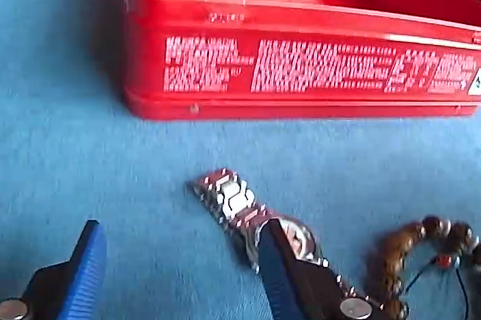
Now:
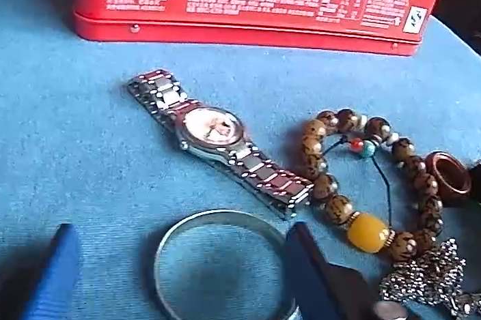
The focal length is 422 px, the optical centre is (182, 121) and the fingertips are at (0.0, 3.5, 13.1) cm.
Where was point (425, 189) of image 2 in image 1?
out of view
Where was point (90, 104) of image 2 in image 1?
[151, 209]
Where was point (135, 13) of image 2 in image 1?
[195, 93]
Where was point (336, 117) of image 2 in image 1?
[422, 227]
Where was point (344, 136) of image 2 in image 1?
[431, 251]
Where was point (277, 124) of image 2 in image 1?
[349, 229]
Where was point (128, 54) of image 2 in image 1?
[188, 141]
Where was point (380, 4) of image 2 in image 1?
[448, 70]
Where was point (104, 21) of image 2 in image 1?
[160, 102]
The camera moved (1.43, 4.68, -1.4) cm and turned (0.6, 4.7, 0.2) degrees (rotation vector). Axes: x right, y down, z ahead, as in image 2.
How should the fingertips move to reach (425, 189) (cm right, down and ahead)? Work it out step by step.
Same point in image 1: out of view, so can't triangulate
Depth ≈ 15.7 cm
Right of the camera ≈ 10.4 cm
Down from the camera ≈ 2.9 cm
Offset = (right, down, depth) − fingertips = (10.4, 2.9, 15.7) − (0.0, 3.5, 13.1) = (10.4, -0.6, 2.6) cm
Would the fingertips close on that exact spot? no
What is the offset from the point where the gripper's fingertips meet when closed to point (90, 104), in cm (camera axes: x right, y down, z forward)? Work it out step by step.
Same point in image 1: (151, 209)
Lens distortion: small
Corrected for the turn = (151, 209) rotated by (-0.6, -4.7, -0.2) degrees = (116, 215)
Parallax in y = 215 − 104 = 111 px
Pixels from centre = 215 − 121 = 94 px
Depth = (focal length × move down − pixels from centre × move ahead) ÷ parallax = (422 × 4.68 − 94 × (-1.4)) ÷ 111 = (1974.96 − (-131.6)) ÷ 111 = 2106.56 ÷ 111 = 19.0 cm
Right of the camera = (x − centre x) × depth ÷ focal length = (90 − 182) × 19.0 ÷ 422 = -4.1 cm
Down from the camera = (y − centre y) × depth ÷ focal length = (104 − 121) × 19.0 ÷ 422 = -0.8 cm
Offset = (right, down, depth) − fingertips = (-4.1, -0.8, 19.0) − (0.0, 3.5, 13.1) = (-4.1, -4.3, 5.9) cm
Would the fingertips close on that exact spot? no
